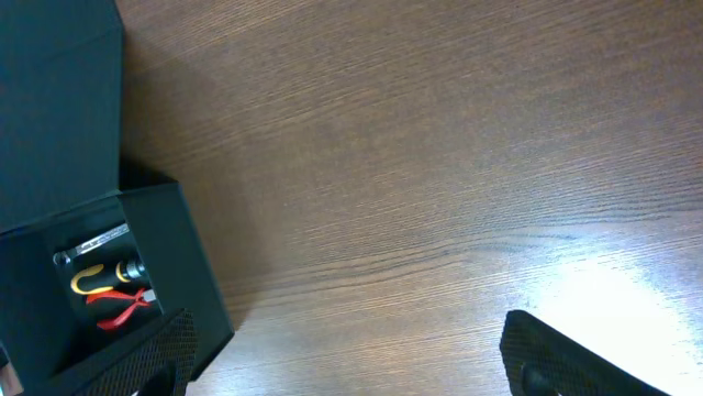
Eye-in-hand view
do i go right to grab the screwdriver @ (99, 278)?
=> no
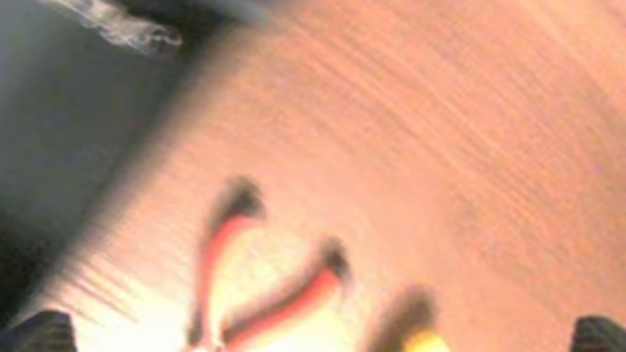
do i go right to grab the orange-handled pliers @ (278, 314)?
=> no
